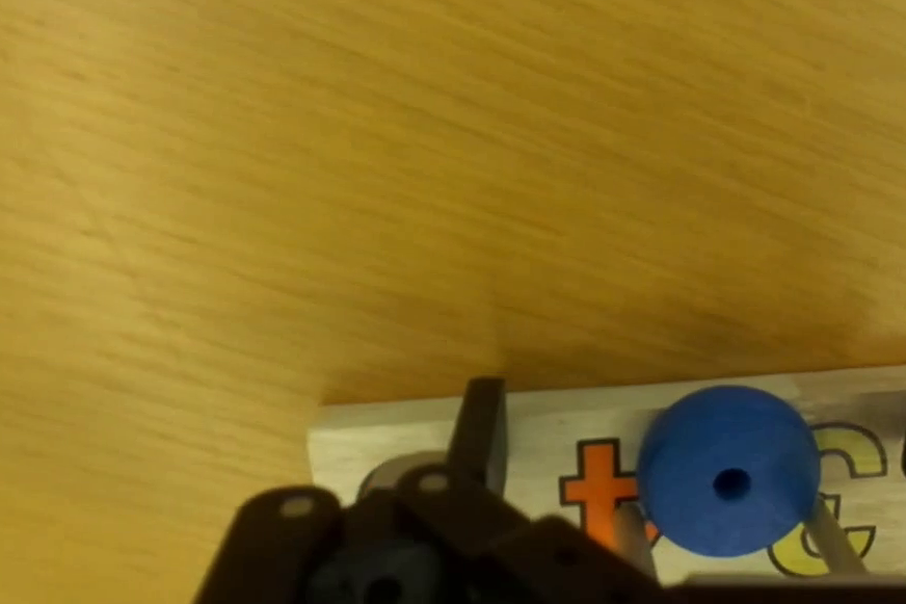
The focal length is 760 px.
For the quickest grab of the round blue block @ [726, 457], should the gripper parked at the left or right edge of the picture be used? right
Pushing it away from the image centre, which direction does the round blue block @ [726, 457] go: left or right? right
